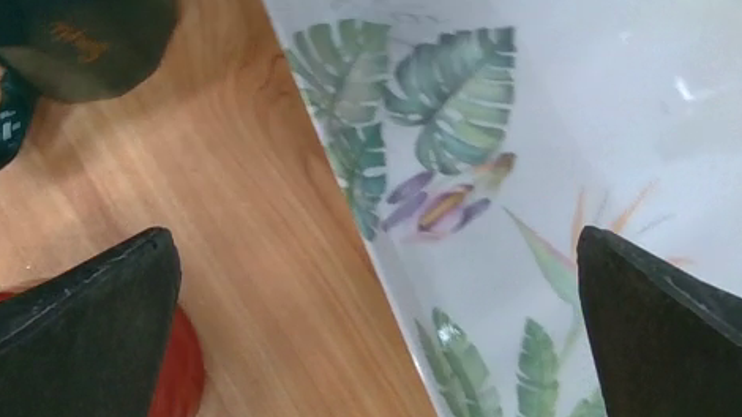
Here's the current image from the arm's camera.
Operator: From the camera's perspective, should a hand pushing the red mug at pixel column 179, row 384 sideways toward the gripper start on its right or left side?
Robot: left
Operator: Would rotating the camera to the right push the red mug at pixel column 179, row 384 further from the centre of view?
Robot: yes
